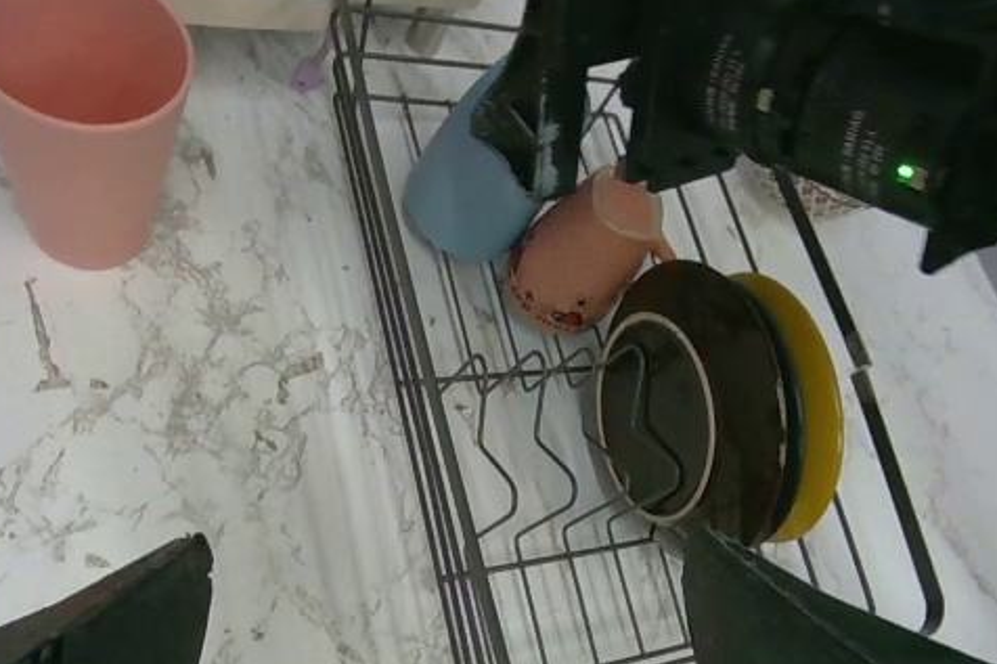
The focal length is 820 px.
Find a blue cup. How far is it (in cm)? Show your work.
Pixel: (468, 206)
Edges: (439, 131), (539, 203)
Span in the image = sqrt((539 - 439)**2 + (203 - 131)**2) = 123 px
Real span ~ 6.7 cm
Distance from the camera = focal length * real span / span in the image = 820 * 6.7 / 123 = 44.7 cm
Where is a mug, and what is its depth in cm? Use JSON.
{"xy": [583, 250], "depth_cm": 44.1}
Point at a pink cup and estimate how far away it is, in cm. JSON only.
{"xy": [80, 59], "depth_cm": 36.9}
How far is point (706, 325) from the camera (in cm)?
38.9
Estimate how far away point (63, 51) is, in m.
0.36
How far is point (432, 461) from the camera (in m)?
0.45
